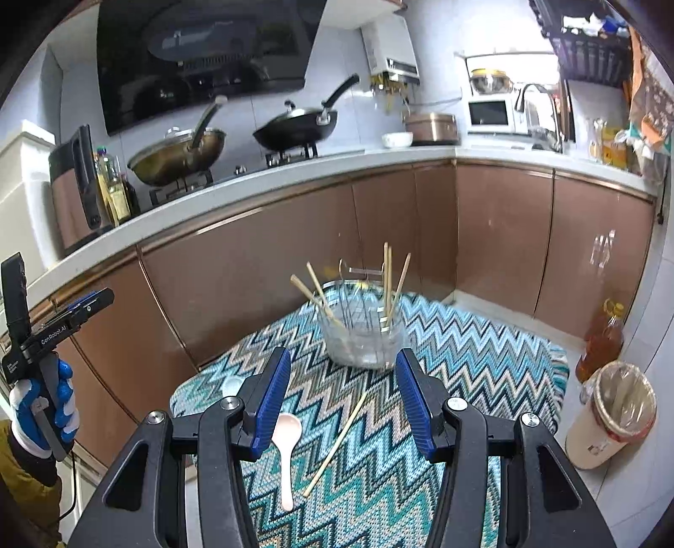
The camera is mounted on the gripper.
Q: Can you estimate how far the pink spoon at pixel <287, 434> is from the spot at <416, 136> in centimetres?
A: 154.5 cm.
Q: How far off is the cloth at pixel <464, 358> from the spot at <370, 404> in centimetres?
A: 18.8 cm.
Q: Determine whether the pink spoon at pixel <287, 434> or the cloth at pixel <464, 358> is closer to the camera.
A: The pink spoon.
